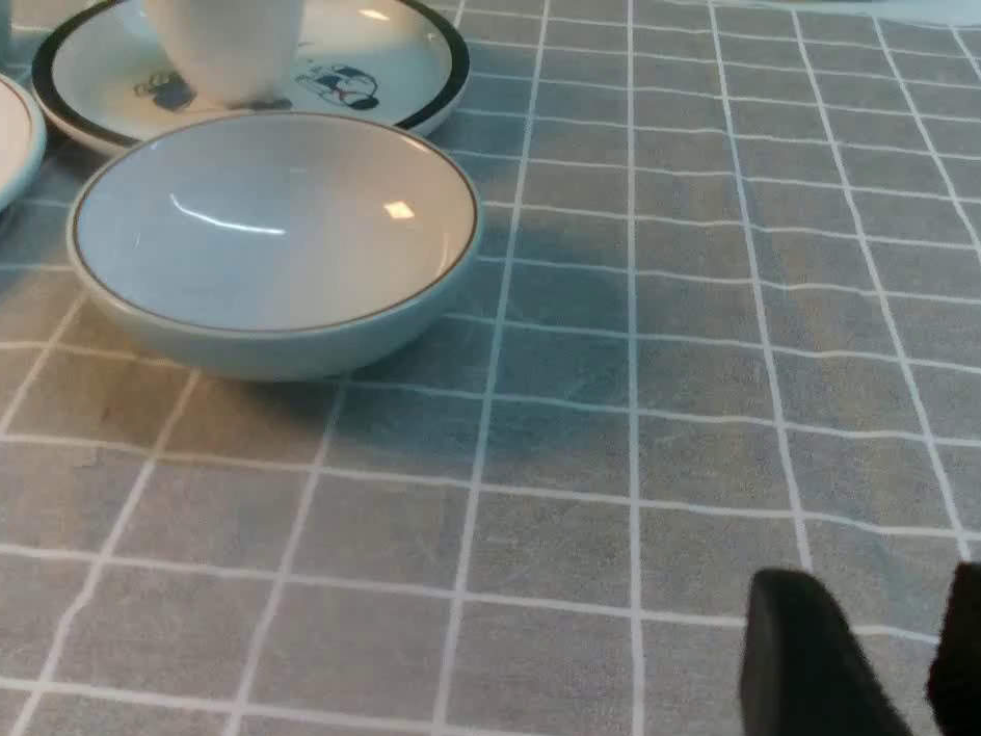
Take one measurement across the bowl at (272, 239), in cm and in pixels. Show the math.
Real span ≈ 12.2 cm
Edges: (69, 246), (479, 246)
Apparent span = 479 − 69 = 410 px
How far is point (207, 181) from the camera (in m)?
0.341
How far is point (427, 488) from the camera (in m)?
0.283
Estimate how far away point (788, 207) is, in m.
0.405
